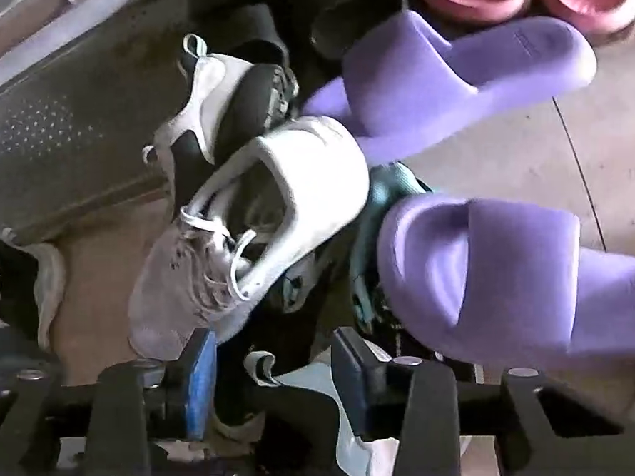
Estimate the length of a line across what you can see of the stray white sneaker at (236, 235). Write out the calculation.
Real size ≈ 7.9 cm
Opposite edges: (195, 193), (278, 277)
Apparent size = √((278 - 195)² + (277 - 193)²) = 118 px
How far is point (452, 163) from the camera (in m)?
0.451
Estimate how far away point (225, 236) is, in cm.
33.8
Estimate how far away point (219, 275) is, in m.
0.334
